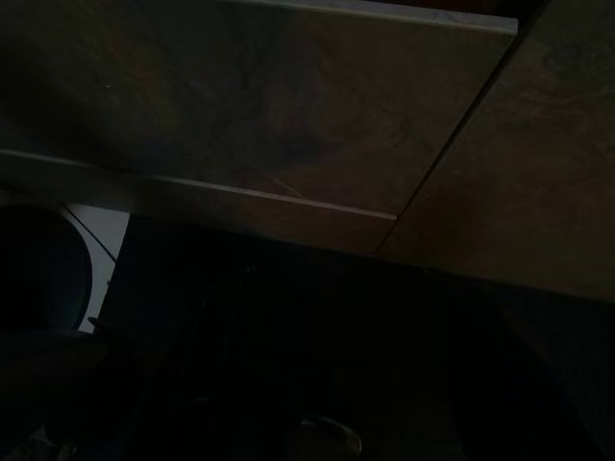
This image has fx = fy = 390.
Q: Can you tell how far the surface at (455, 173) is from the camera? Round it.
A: 25 cm
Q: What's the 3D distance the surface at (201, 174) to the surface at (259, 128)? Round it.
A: 14 cm
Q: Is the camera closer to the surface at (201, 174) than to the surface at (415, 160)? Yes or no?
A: No
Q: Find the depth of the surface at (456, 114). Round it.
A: 19 cm
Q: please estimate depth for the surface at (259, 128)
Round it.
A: 24 cm
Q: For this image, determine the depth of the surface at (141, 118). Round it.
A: 27 cm
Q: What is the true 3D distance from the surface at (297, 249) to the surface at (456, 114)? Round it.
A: 49 cm
